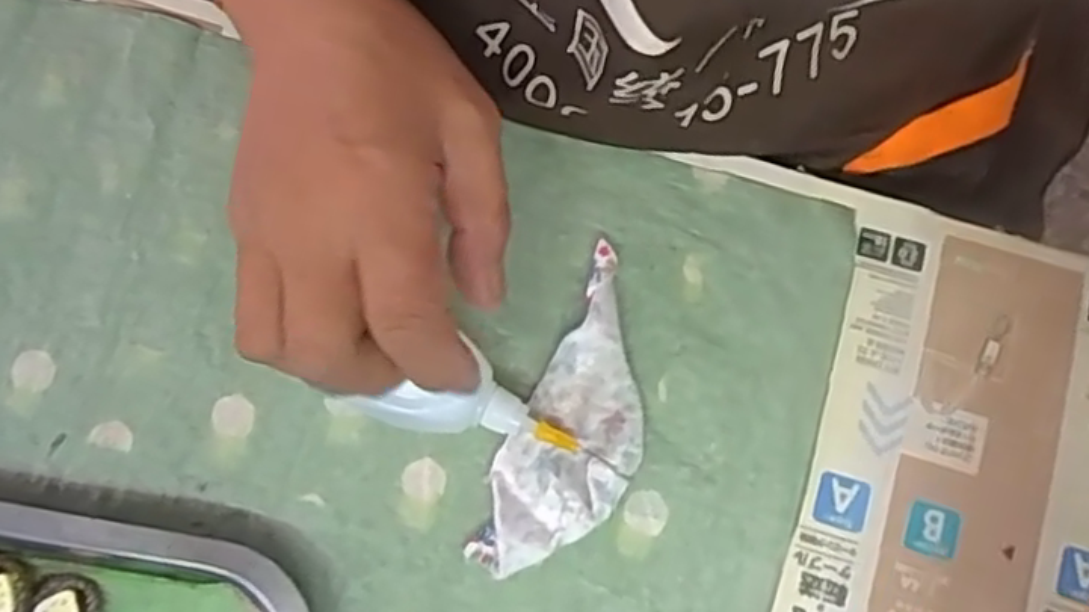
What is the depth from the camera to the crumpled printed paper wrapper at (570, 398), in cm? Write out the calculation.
Edges: (617, 254), (469, 560)
Actual size parallel to the image plane ≈ 13.4 cm
Size in pixels = √((617 - 469)² + (560 - 254)²) = 340 px
Focal length ≈ 900 px
Depth = focal length × actual size / size in pixels = 900 × 13.4 / 340 = 35.5 cm
